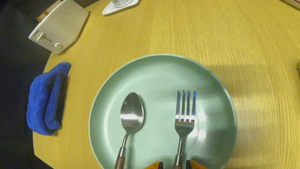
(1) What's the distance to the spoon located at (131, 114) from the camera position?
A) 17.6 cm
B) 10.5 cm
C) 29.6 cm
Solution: A
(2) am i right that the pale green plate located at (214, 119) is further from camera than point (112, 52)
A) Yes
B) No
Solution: B
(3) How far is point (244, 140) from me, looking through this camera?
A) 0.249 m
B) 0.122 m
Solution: B
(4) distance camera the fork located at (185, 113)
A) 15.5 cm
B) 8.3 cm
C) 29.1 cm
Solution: A
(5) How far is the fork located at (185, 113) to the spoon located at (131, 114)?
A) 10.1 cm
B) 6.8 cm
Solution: B
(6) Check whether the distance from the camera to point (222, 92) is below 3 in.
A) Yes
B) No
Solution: B
